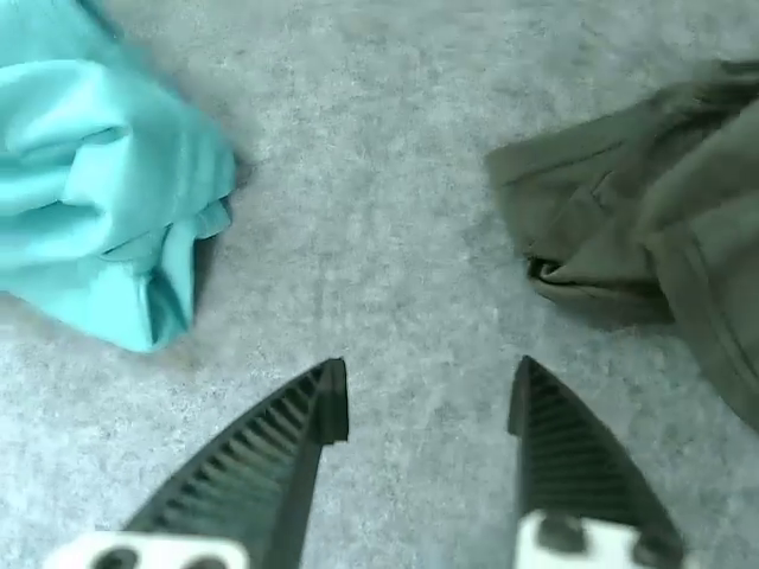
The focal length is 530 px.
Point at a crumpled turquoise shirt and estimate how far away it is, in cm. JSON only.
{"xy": [101, 178], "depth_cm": 22.4}
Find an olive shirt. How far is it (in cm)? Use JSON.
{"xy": [646, 227], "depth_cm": 24.6}
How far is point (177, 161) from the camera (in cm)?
23.5
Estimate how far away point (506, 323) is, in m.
0.265
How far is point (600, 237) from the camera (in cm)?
25.7
